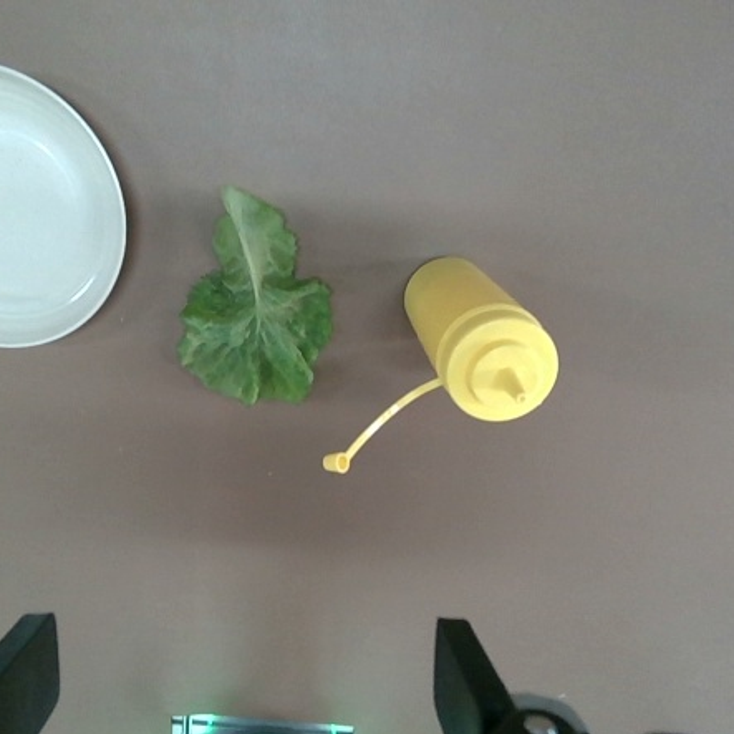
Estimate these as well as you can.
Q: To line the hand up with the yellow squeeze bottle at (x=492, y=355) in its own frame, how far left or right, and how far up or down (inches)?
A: Right by 4.6 in / up by 2.5 in
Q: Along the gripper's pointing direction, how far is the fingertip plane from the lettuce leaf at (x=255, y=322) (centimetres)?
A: 34.1 cm
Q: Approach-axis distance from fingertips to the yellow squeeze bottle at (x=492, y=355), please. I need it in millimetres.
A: 184 mm
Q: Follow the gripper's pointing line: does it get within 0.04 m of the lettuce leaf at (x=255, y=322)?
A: No
